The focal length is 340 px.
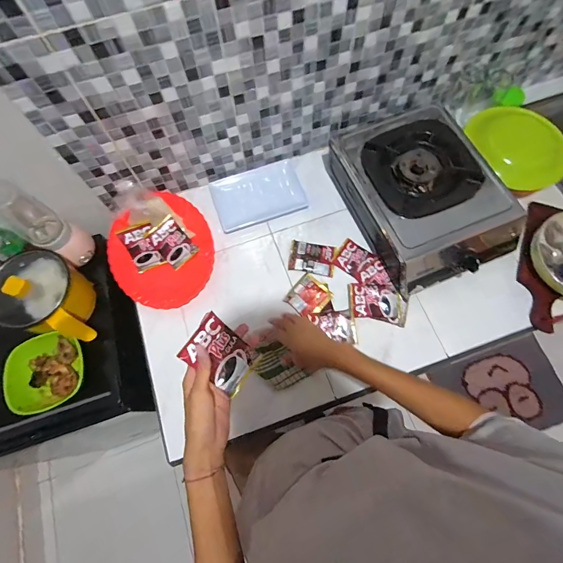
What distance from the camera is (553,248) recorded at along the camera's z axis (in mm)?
707

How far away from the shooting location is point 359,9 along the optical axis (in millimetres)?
581

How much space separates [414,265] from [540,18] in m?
0.611

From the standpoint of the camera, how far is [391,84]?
75.3 cm

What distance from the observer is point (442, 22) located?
25.61 inches

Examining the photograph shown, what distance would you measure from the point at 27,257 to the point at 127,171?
0.863 ft

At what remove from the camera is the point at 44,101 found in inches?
21.41

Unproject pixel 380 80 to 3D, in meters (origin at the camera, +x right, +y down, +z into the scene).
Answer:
(0.218, -0.442, 0.736)

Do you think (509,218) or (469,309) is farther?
(469,309)

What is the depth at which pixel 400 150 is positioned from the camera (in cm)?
72.2

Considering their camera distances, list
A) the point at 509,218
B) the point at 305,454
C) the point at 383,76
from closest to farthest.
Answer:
the point at 305,454, the point at 509,218, the point at 383,76

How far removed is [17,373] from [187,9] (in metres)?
0.735

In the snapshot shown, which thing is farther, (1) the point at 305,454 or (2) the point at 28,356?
(2) the point at 28,356

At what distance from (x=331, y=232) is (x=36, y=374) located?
27.68 inches

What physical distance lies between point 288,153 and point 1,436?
0.900 meters

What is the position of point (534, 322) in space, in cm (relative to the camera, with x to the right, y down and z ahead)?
(52.5, 8.5, 69.8)

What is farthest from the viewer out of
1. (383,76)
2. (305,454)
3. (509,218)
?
(383,76)

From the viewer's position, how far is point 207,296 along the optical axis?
2.384 ft

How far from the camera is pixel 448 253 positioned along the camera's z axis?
67.4 centimetres

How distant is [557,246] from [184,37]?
818mm

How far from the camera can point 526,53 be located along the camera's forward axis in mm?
800

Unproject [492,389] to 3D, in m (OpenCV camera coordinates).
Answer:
(0.856, 0.438, 1.364)
